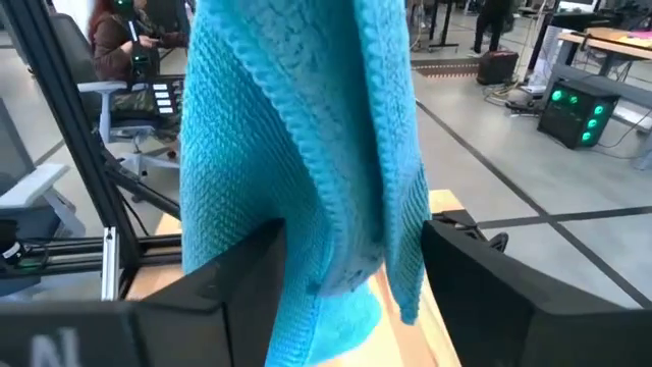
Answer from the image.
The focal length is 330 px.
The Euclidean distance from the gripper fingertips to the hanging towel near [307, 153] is 3.9 centimetres.
